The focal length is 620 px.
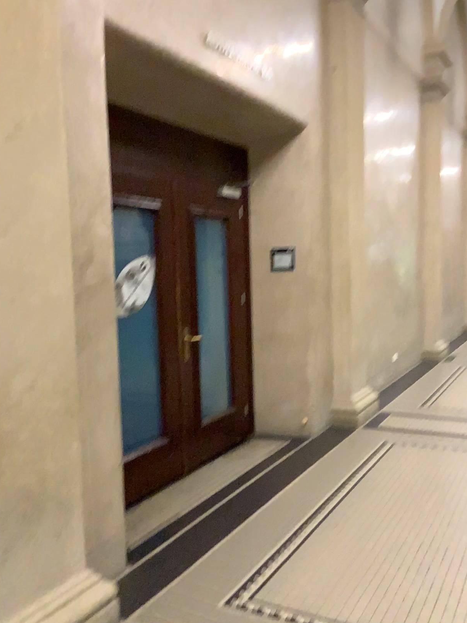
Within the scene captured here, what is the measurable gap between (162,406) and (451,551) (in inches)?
82.4

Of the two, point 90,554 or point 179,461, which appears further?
point 179,461

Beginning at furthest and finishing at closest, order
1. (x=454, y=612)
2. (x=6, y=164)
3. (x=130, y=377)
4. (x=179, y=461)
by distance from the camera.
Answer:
(x=179, y=461) → (x=130, y=377) → (x=454, y=612) → (x=6, y=164)

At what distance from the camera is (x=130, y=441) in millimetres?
4075

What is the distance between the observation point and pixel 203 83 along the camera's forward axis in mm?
3911

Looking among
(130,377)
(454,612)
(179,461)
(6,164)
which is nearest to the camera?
(6,164)

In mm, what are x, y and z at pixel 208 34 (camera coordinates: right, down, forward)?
(-156, -1734, 3882)

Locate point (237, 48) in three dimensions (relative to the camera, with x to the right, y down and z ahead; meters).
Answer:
(0.03, -1.80, 4.25)

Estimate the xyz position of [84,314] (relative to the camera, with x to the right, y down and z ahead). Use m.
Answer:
(-0.69, 0.01, 2.84)

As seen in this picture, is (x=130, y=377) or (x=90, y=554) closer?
(x=90, y=554)

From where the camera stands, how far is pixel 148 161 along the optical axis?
4.22 meters

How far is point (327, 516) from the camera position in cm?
376

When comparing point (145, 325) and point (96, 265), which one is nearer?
point (96, 265)

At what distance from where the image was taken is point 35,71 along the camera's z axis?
2.35 meters

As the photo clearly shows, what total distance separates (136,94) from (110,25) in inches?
30.0

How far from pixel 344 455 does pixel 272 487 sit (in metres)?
0.89

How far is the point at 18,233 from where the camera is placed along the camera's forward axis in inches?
88.7

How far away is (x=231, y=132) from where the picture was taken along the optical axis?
16.1 feet

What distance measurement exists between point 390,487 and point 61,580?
2.46 meters

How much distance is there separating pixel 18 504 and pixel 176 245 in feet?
8.32

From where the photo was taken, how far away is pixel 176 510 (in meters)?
3.87

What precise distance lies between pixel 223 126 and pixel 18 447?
3201mm

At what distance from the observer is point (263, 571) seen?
10.1ft
